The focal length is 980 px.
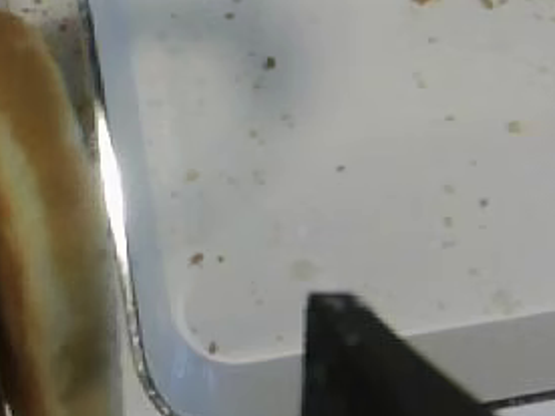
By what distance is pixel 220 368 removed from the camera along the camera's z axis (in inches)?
10.22

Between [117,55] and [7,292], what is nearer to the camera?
[7,292]

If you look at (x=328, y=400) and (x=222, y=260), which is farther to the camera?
(x=222, y=260)

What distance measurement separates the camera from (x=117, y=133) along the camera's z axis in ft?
0.780

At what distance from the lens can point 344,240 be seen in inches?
10.18

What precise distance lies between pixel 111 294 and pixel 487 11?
13.9 centimetres

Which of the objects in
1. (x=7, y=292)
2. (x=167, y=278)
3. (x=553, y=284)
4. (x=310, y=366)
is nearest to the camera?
(x=310, y=366)

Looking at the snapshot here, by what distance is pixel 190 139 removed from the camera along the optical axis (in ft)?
0.794

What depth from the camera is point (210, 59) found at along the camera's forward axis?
0.778 ft

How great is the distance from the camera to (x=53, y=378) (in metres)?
0.150

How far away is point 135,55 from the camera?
0.765 feet

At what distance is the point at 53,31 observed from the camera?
23.0 cm

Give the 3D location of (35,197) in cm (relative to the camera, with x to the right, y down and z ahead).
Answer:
(-3.6, -0.1, 14.3)

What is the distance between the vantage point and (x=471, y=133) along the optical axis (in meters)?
0.257

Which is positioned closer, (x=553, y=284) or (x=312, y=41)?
(x=312, y=41)

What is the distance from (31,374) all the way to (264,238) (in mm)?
107

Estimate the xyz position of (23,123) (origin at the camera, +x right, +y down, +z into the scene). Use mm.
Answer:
(-38, -13, 145)

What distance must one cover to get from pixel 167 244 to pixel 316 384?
0.140 meters

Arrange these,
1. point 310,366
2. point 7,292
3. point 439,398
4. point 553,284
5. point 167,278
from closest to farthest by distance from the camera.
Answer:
point 439,398
point 310,366
point 7,292
point 167,278
point 553,284

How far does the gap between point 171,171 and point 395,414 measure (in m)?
0.159

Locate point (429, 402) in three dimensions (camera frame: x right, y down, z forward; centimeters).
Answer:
(1.3, 1.7, 9.3)

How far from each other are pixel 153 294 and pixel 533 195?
0.101 meters

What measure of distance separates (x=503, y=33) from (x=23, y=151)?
5.75 inches
